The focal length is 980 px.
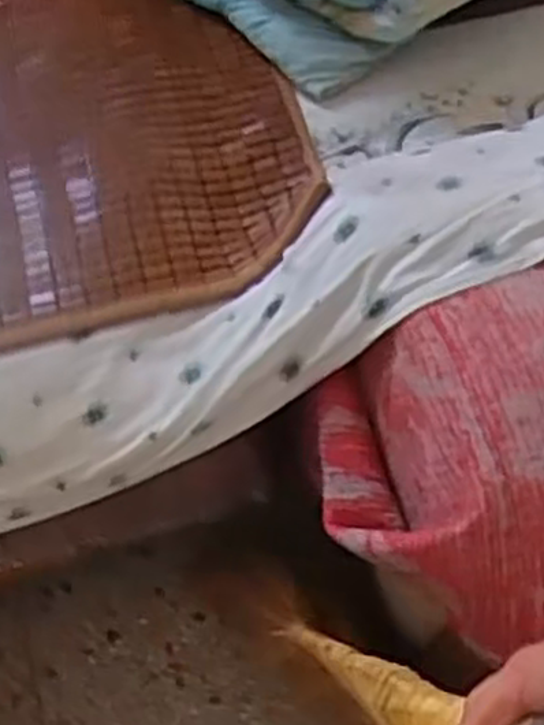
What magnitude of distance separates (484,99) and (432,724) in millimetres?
722

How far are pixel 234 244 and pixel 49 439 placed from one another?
0.263m

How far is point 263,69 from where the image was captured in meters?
1.086

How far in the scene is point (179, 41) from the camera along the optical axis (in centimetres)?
113.4

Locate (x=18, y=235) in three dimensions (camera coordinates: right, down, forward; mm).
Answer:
(-254, -126, 974)

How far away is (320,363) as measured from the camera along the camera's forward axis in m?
0.832

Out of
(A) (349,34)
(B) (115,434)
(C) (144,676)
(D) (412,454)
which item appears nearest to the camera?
(D) (412,454)

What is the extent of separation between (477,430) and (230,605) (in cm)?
59.4

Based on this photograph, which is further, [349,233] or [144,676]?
[144,676]

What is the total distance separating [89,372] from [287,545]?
0.470 m

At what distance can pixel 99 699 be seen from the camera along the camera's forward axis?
1166 mm

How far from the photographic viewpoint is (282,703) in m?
1.162

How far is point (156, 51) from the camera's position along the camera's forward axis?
1.107 m

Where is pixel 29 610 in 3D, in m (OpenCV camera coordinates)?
(-0.308, 0.314, 1.227)

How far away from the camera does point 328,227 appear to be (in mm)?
858

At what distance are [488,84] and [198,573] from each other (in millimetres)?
674

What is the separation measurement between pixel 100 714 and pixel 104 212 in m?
0.597

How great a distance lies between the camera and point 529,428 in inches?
29.18

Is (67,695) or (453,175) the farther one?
(67,695)

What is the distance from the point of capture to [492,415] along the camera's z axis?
2.437 feet

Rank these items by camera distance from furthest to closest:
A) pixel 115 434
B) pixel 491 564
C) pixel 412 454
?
pixel 115 434
pixel 412 454
pixel 491 564

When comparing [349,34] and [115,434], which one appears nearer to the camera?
[115,434]

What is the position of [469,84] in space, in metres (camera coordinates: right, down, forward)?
(0.210, -0.297, 1.071)
